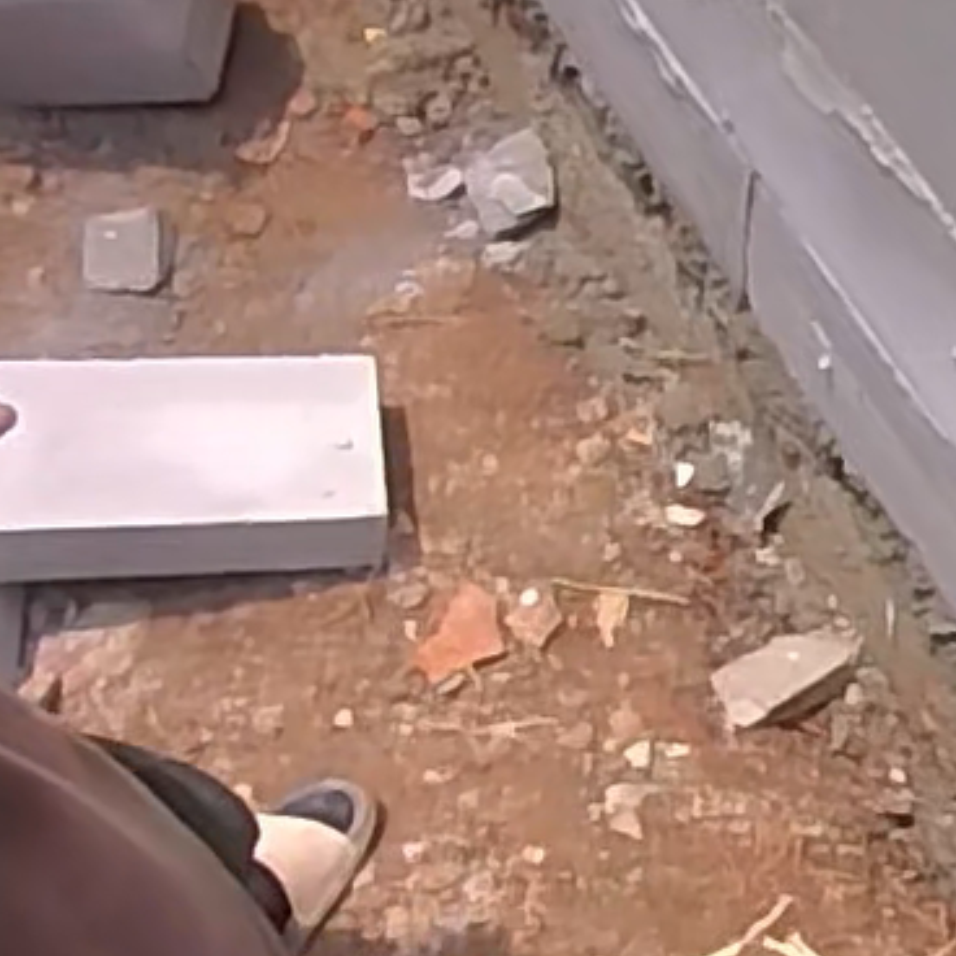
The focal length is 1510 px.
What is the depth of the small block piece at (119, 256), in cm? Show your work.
Opposite edges: (126, 209), (126, 295)
Real size: about 10.1 cm
Apparent size = 295 - 209 = 86 px
Distance from the camera = focal length * real size / apparent size = 1510 * 10.1 / 86 = 177.3 cm
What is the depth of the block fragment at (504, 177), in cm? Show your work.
Opposite edges: (466, 201), (551, 159)
Real size: about 11.1 cm
Apparent size = sqrt((551 - 466)^2 + (201 - 159)^2) = 95 px
Distance from the camera = focal length * real size / apparent size = 1510 * 11.1 / 95 = 176.4 cm
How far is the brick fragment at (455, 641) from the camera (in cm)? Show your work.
Opposite edges: (493, 593), (430, 685)
Real size: about 10.9 cm
Apparent size = sqrt((493 - 430)^2 + (685 - 593)^2) = 112 px
Distance from the camera = focal length * real size / apparent size = 1510 * 10.9 / 112 = 147.0 cm
